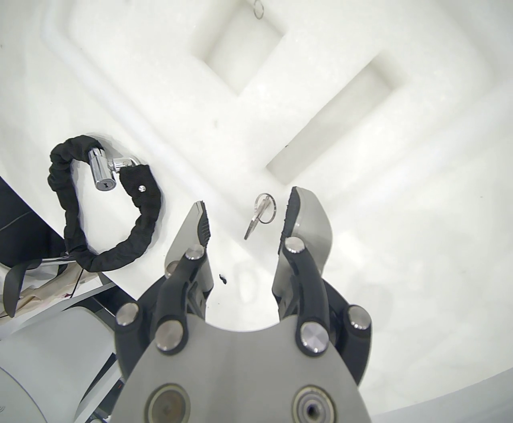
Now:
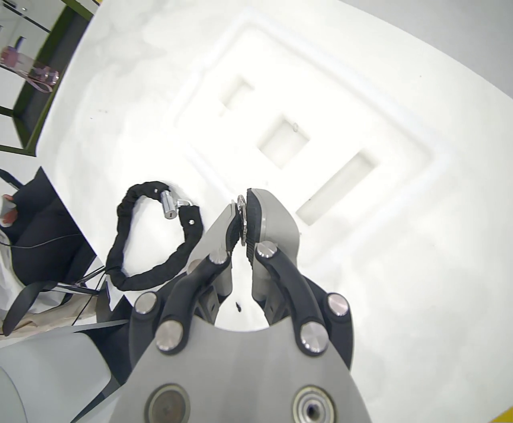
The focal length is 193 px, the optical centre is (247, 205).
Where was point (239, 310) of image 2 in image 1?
[225, 282]
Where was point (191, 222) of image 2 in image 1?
[142, 188]
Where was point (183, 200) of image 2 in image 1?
[124, 158]
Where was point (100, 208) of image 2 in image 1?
[38, 181]
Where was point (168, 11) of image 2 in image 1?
out of view
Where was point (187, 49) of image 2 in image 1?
out of view
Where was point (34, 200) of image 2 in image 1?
out of view
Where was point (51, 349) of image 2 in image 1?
[46, 332]
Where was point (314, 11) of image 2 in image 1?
out of view
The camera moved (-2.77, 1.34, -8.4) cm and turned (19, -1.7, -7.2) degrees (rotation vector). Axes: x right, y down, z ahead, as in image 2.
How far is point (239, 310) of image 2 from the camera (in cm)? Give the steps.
In image 1: (225, 282)
Lens distortion: small
Corrected for the turn = (225, 282) rotated by (-19, 1.7, 7.2) degrees = (210, 366)
Disparity in y = 366 - 310 = 56 px
Pixels from centre = 366 - 205 = 161 px
Depth = (focal length · move down - pixels from centre · move ahead) / disparity = (193 · 1.34 - 161 · (-8.4)) / 56 = (258.62 - (-1352.4)) / 56 = 1611.02 / 56 = 28.8 cm
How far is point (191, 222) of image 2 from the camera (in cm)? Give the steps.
In image 1: (142, 188)
Lens distortion: small
Corrected for the turn = (142, 188) rotated by (-19, 1.7, 7.2) degrees = (147, 240)
Disparity in x = 147 - 191 = -44 px
Pixels from centre = 147 - 247 = -100 px
Depth = (focal length · move right - pixels from centre · move ahead) / disparity = (193 · (-2.77) - (-100) · (-8.4)) / (-44) = (-534.61 - 840) / (-44) = -1374.61 / (-44) = 31.2 cm
